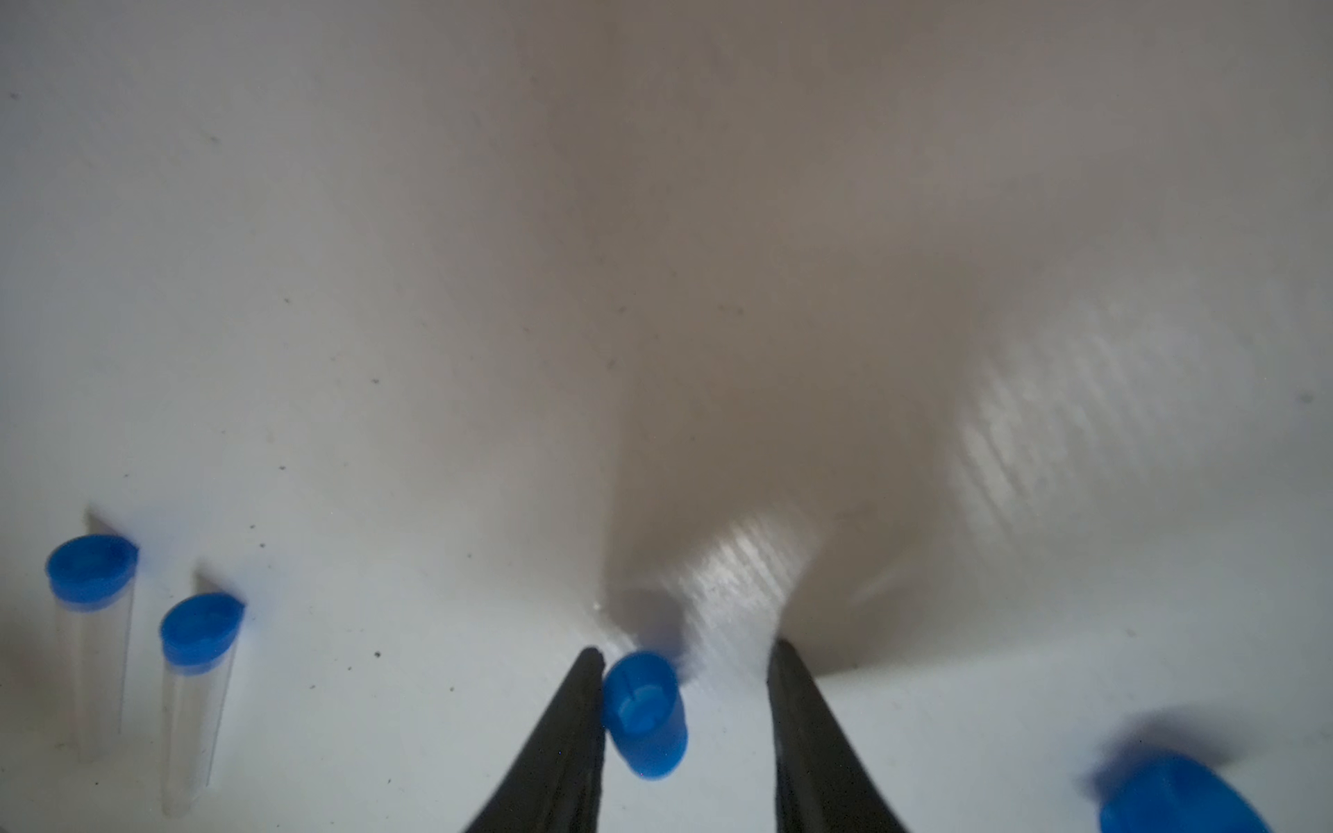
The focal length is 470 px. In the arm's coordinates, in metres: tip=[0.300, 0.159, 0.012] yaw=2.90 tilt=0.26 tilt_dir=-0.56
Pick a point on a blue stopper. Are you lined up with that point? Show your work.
Blue stopper: at (641, 689)
Spot straight below the gripper: (681, 669)
Offset right in the image ≈ -0.008 m
Offset up in the image ≈ -0.003 m
Image right, in the arm's axes = (cos(yaw), sin(yaw)) = (cos(2.90), sin(2.90)) = (-0.971, 0.239)
Image up, in the arm's axes = (-sin(yaw), cos(yaw)) = (-0.239, -0.971)
Move = offset right × image right + offset up × image up = -0.008 × (-0.971, 0.239) + (-0.003) × (-0.239, -0.971) = (0.008, 0.001) m
Goal = tip + move = (0.300, 0.159) + (0.008, 0.001) = (0.308, 0.160) m
Distance to move = √(0.008² + 0.001²) = 0.008 m
Lined up (within 0.02 m)? 0.008 < 0.02, so yes
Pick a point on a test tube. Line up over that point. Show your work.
Test tube: at (201, 626)
Spot straight below the gripper: (681, 669)
Offset right in the image ≈ -0.140 m
Offset up in the image ≈ -0.021 m, ignoring height (the point only appears above the landing spot because of the viewpoint)
Image right, in the arm's axes = (cos(yaw), sin(yaw)) = (cos(2.90), sin(2.90)) = (-0.971, 0.239)
Image up, in the arm's axes = (-sin(yaw), cos(yaw)) = (-0.239, -0.971)
Move = offset right × image right + offset up × image up = -0.140 × (-0.971, 0.239) + (-0.021) × (-0.239, -0.971) = (0.141, -0.013) m
Goal = tip + move = (0.300, 0.159) + (0.141, -0.013) = (0.441, 0.146) m
Distance to move = √(0.141² + (-0.013)²) = 0.142 m
Lined up before moving (within 0.02 m)? 0.142 ≥ 0.02, so no
